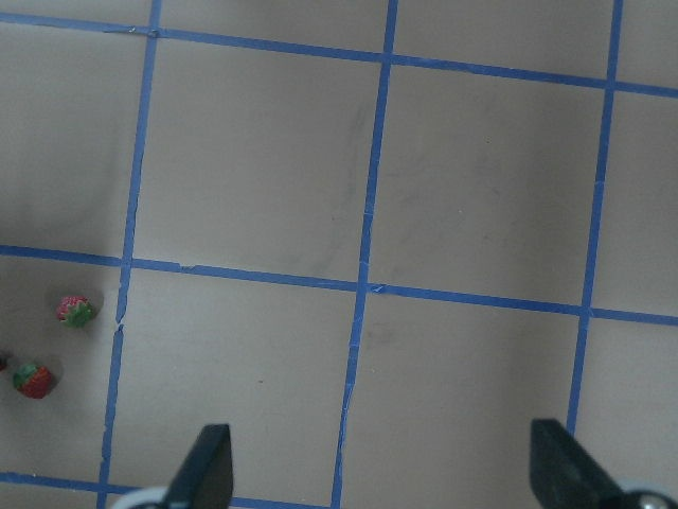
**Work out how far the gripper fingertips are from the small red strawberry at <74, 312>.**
415mm

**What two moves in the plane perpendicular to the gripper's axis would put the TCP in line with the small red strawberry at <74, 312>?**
273mm to the left and 29mm down

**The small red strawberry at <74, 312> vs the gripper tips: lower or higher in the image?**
higher

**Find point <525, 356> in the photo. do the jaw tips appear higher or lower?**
lower

